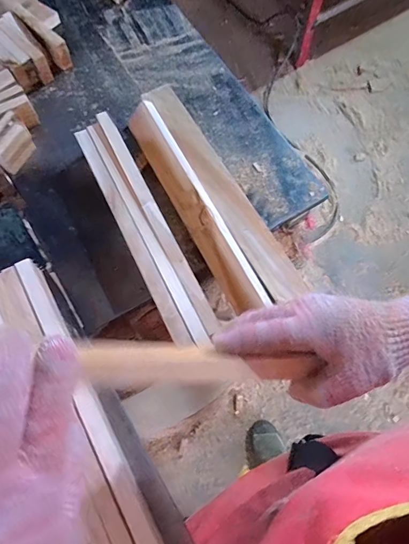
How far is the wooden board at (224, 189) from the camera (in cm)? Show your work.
Opposite edges: (152, 91), (295, 297)
True size ≈ 36.2 cm
Size in the image = √((295 - 152)² + (297 - 91)²) = 251 px
Focal length ≈ 380 px
Distance from the camera = focal length × true size / size in the image = 380 × 36.2 / 251 = 54.8 cm
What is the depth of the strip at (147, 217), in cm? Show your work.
Opposite edges: (91, 125), (204, 344)
True size ≈ 33.7 cm
Size in the image = √((204 - 91)² + (344 - 125)²) = 246 px
Distance from the camera = focal length × true size / size in the image = 380 × 33.7 / 246 = 52.1 cm
